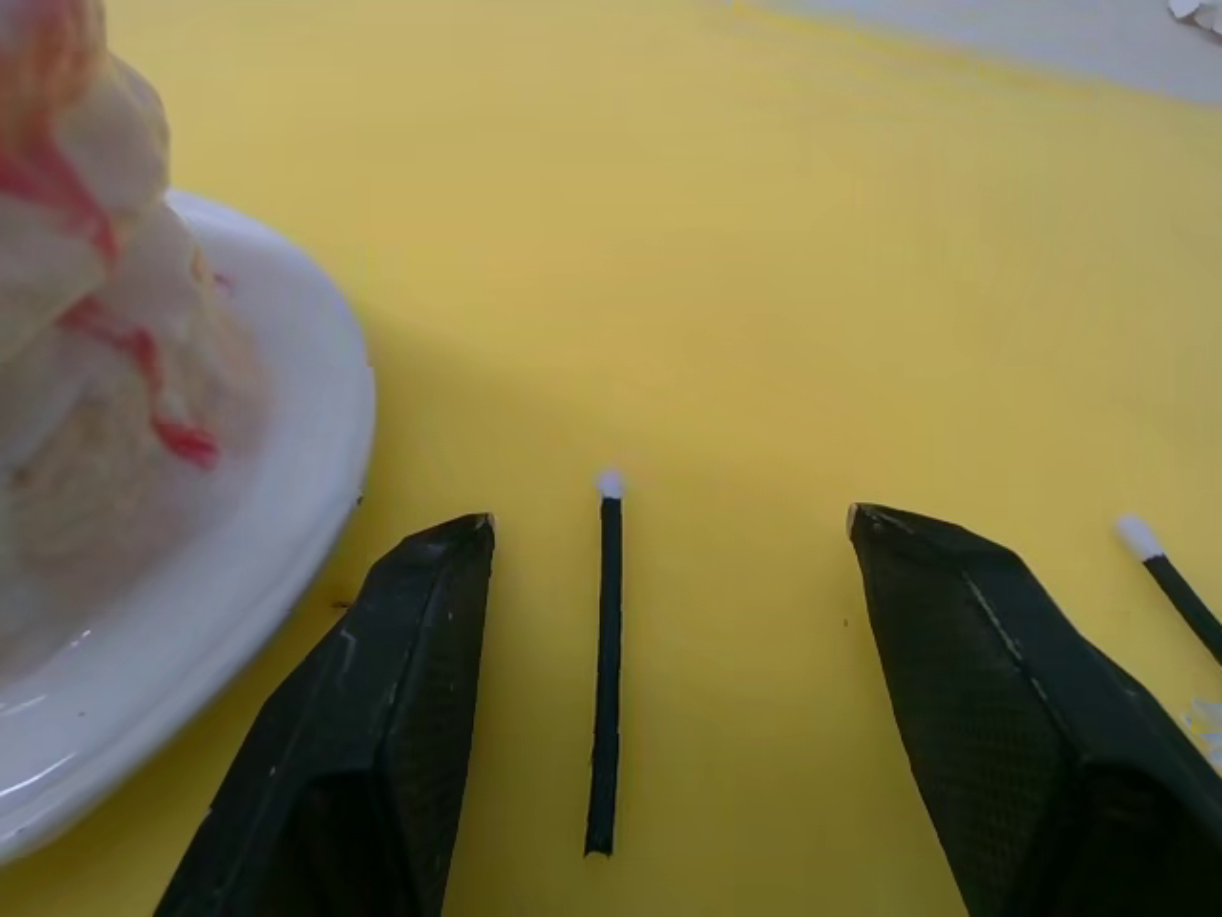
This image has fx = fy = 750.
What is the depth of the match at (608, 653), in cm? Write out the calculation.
Physical size ≈ 5.2 cm
Edges: (600, 853), (616, 471)
Size in the image = √((616 − 600)² + (853 − 471)²) = 382 px
Distance from the camera = focal length × physical size / size in the image = 750 × 5.2 / 382 = 10.2 cm
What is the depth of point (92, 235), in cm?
7.1
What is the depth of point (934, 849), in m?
0.079
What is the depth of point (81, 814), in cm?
7.6
